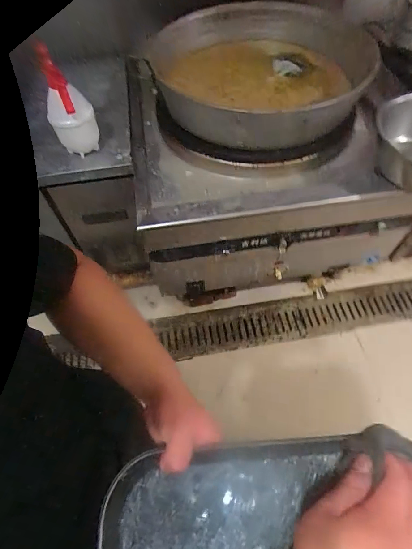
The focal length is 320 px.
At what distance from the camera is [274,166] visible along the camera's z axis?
1.06m

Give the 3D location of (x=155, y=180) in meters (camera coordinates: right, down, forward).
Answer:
(-0.165, -0.304, 1.047)

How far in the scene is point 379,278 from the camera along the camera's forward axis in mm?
1666

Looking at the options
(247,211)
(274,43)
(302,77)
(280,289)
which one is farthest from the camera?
(280,289)

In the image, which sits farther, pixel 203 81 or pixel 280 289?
pixel 280 289

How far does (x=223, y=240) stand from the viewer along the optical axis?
1.10m

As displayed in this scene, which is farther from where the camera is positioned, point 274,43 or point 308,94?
point 274,43

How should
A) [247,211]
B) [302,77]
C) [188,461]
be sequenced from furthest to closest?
[302,77] > [247,211] > [188,461]

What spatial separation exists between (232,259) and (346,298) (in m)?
0.77

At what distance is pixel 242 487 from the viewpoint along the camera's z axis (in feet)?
1.10

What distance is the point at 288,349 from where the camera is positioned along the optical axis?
1.55m

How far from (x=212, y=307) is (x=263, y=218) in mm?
711

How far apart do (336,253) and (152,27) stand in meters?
1.06

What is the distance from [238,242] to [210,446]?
83.5 centimetres

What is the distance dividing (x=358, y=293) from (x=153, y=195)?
1.17 meters

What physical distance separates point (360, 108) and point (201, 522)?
1.22 metres

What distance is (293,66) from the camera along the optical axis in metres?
1.09

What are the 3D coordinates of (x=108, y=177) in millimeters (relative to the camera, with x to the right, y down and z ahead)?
(-296, -295, 983)

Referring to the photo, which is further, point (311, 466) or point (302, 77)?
point (302, 77)

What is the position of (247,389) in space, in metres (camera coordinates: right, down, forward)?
(0.190, 0.526, 1.480)

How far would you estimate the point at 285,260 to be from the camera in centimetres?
129.3

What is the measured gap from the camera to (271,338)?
1.58m

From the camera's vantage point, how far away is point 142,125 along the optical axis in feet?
3.61
